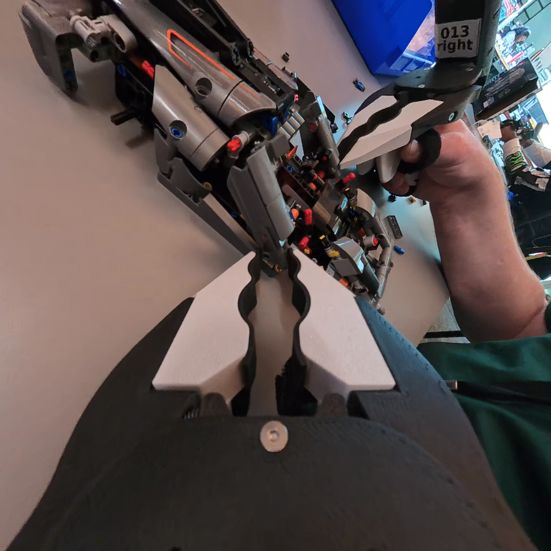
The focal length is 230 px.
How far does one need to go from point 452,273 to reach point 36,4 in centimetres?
43.1

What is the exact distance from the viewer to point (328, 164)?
0.602 feet

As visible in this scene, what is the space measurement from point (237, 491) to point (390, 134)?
24.8 centimetres

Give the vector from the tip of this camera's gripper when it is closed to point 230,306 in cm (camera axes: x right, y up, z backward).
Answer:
(-1.8, -2.8, 6.2)

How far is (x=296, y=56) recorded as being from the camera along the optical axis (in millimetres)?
286

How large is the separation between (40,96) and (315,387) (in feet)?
0.65

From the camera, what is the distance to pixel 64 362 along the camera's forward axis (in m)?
0.10

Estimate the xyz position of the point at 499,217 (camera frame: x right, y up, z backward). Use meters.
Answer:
(0.258, 0.066, -0.267)

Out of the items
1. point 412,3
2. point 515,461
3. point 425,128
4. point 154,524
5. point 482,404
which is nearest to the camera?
point 154,524

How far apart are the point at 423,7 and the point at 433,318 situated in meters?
0.44

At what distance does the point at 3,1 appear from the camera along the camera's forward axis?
0.418ft

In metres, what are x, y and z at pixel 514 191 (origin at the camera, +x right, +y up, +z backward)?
(1.559, 0.548, -1.509)

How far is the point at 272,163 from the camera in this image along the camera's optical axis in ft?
0.40

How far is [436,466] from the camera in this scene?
0.04 meters

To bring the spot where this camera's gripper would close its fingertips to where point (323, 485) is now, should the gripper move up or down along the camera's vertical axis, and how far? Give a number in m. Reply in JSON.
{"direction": "down", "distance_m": 0.054}

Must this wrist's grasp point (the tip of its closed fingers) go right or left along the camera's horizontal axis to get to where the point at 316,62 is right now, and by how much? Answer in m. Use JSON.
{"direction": "right", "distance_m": 0.055}

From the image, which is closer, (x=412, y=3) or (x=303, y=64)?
(x=303, y=64)

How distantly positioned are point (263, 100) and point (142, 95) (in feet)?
0.23

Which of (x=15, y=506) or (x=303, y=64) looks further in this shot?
(x=303, y=64)

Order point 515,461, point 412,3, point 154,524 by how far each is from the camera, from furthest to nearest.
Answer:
point 412,3 > point 515,461 > point 154,524

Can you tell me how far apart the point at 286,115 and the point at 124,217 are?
0.12 m

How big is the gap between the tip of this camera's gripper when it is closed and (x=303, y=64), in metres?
0.29

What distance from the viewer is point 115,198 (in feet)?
0.44

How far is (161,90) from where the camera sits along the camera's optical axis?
0.11 m

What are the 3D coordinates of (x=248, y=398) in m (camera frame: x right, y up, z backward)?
(-0.017, -0.077, -0.144)

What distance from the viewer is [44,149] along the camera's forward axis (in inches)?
4.73

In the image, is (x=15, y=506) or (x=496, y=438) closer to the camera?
(x=15, y=506)
